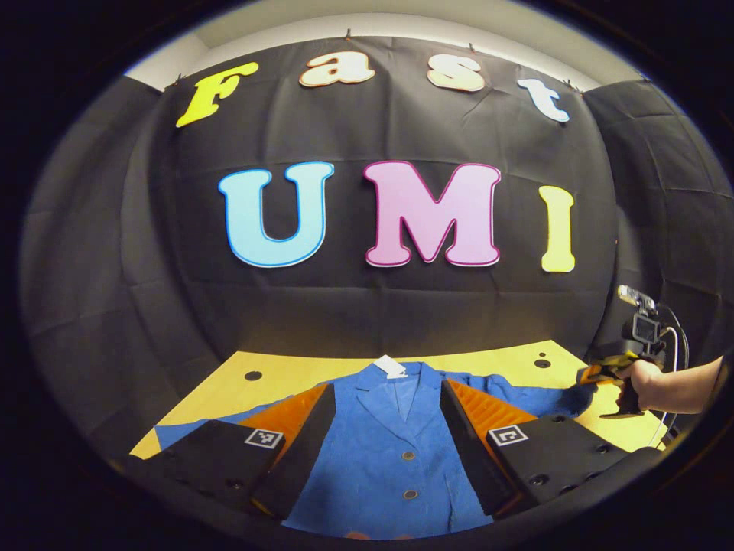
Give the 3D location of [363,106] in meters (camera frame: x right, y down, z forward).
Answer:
(-0.019, -0.530, 0.525)

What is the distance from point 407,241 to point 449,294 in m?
0.21

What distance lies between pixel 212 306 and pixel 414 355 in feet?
2.34

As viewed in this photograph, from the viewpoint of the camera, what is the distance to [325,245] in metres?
0.65

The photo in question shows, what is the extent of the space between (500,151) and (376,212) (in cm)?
41.1

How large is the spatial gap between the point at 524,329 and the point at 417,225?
21.21 inches

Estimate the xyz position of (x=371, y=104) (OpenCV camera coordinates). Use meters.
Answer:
(0.004, -0.539, 0.522)

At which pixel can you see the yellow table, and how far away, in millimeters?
(300,371), 649 millimeters

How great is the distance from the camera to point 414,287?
26.23 inches

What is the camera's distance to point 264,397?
51.2cm

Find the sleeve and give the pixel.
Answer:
[552,397]

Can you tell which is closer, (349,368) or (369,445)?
(369,445)

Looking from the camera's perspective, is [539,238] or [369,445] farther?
[539,238]

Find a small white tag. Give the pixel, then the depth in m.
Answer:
(390, 366), 0.655 m

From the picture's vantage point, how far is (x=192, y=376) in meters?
0.68

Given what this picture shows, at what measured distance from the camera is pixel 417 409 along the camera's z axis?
1.479 feet

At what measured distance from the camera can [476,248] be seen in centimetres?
61.6

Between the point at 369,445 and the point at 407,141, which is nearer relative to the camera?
the point at 369,445

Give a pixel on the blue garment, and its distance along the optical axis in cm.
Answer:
(384, 451), 32.1 cm

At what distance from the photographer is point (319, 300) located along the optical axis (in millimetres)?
693

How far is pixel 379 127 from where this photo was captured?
543 mm
